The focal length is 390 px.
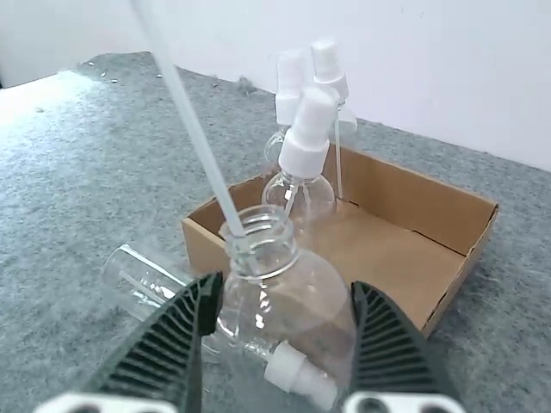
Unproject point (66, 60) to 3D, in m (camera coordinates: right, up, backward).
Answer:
(-0.451, 0.305, -0.809)

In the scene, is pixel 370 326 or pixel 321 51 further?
pixel 321 51

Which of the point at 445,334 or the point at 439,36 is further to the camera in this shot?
the point at 439,36

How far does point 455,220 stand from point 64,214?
1.044ft

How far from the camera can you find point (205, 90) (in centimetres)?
56.0

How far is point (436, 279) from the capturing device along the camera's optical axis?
0.277 metres

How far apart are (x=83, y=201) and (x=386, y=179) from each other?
0.266 meters

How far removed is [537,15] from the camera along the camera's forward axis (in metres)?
0.346

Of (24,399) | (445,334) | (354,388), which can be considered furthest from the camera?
(445,334)

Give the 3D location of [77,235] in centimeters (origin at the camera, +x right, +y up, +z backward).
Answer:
(-16.8, -2.3, -31.7)

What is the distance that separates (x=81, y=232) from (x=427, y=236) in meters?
0.279

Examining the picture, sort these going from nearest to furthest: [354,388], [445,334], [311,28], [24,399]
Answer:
[354,388] < [24,399] < [445,334] < [311,28]

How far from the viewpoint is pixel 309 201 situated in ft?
0.705

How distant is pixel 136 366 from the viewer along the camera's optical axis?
0.282 feet

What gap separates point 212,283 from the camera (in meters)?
0.121

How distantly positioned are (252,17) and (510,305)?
0.452m

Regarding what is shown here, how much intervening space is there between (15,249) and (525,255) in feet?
1.299

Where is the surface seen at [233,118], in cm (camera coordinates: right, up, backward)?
(-6.3, 11.3, -49.1)

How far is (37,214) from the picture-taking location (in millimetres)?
336

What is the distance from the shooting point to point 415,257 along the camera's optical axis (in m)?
0.294

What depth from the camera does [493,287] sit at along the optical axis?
0.276 m

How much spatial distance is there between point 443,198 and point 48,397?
0.907 ft
